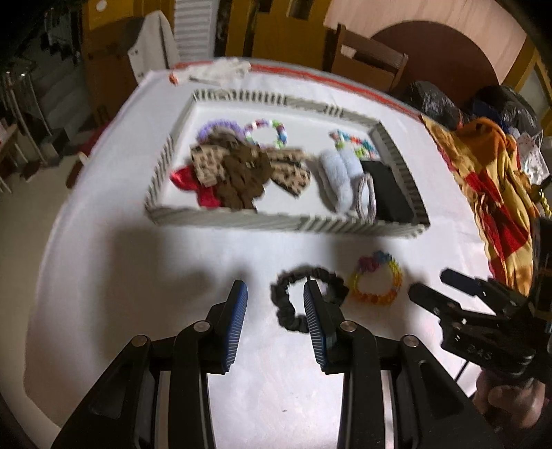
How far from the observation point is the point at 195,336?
7.0cm

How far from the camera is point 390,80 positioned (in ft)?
2.423

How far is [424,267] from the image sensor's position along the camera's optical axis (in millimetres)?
240

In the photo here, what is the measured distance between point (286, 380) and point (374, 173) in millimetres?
269

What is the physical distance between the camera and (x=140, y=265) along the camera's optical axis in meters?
0.174

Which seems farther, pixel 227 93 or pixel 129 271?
pixel 227 93

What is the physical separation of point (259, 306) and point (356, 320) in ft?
0.325

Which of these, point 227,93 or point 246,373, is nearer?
point 246,373

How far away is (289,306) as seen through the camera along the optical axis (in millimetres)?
182

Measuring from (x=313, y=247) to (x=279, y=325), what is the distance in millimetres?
88

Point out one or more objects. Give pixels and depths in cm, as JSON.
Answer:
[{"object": "striped tray", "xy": [286, 220], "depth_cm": 19.6}, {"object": "white worktop", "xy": [104, 213], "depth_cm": 18.6}]

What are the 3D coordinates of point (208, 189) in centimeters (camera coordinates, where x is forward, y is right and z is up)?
(20.9, -7.1, 4.4)

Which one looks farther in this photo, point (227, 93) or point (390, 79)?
point (390, 79)

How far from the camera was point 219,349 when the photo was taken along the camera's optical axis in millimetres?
69

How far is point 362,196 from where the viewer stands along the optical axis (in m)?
0.224

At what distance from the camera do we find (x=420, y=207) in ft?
0.800

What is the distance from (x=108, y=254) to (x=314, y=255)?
21.9 cm

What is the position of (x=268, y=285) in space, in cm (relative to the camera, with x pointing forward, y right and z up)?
(19.3, -0.7, -5.0)
